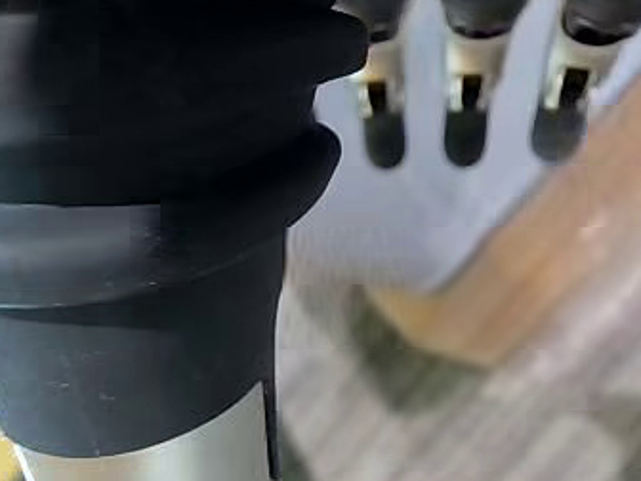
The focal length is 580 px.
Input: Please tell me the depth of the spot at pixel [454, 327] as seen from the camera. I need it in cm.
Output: 58.3 cm
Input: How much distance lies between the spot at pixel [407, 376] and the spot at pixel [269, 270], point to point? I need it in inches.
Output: 24.0 in
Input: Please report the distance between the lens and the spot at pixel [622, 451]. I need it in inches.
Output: 20.1 in
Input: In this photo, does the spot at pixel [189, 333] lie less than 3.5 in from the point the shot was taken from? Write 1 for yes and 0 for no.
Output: 1
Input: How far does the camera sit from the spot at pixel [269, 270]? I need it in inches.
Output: 2.9 in
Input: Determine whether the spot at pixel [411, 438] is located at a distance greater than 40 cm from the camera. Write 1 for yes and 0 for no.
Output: 1
